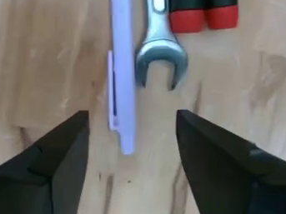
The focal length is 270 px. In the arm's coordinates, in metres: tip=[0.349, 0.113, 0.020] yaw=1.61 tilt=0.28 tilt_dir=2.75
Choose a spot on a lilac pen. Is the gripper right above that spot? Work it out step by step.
Lilac pen: pixel (120, 47)
Where the gripper would land: (124, 107)
Gap right in the picture ≈ -0.003 m
Gap up in the picture ≈ 0.028 m
Picture right, in the arm's axes = (cos(yaw), sin(yaw)) = (cos(1.61), sin(1.61)) = (-0.039, 0.999)
Picture up, in the arm's axes = (-sin(yaw), cos(yaw)) = (-0.999, -0.039)
Move = gap right · picture right + gap up · picture up = -0.003 · (-0.039, 0.999) + 0.028 · (-0.999, -0.039) = (-0.028, -0.004) m
Target = tip + move = (0.349, 0.113) + (-0.028, -0.004) = (0.321, 0.109) m
Distance to move = √((-0.028)² + (-0.004)²) = 0.028 m
Lined up (within 0.02 m)? 0.028 ≥ 0.02, so no
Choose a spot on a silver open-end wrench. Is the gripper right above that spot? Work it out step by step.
Silver open-end wrench: pixel (155, 14)
Where the gripper would land: (124, 107)
Gap right in the picture ≈ 0.013 m
Gap up in the picture ≈ 0.044 m
Picture right, in the arm's axes = (cos(yaw), sin(yaw)) = (cos(1.61), sin(1.61)) = (-0.039, 0.999)
Picture up, in the arm's axes = (-sin(yaw), cos(yaw)) = (-0.999, -0.039)
Move = gap right · picture right + gap up · picture up = 0.013 · (-0.039, 0.999) + 0.044 · (-0.999, -0.039) = (-0.044, 0.011) m
Target = tip + move = (0.349, 0.113) + (-0.044, 0.011) = (0.305, 0.124) m
Distance to move = √((-0.044)² + 0.011²) = 0.045 m
Lined up (within 0.02 m)? 0.045 ≥ 0.02, so no
